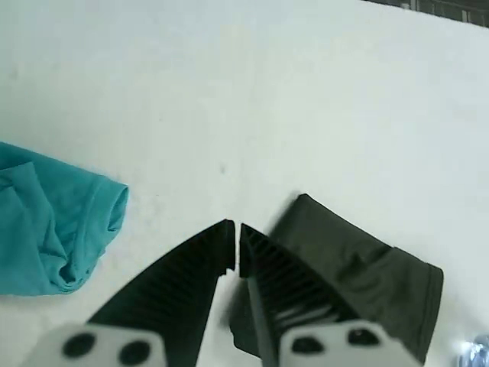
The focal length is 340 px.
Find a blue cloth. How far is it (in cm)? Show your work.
Pixel: (62, 210)
Edges: (64, 164), (64, 293)
Size in pixels = 293 - 164 = 129 px
True size ≈ 10.6 cm
Depth = focal length · true size / size in pixels = 340 · 10.6 / 129 = 27.9 cm
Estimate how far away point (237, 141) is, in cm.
34.1
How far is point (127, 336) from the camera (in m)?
0.075
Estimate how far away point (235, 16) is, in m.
0.364
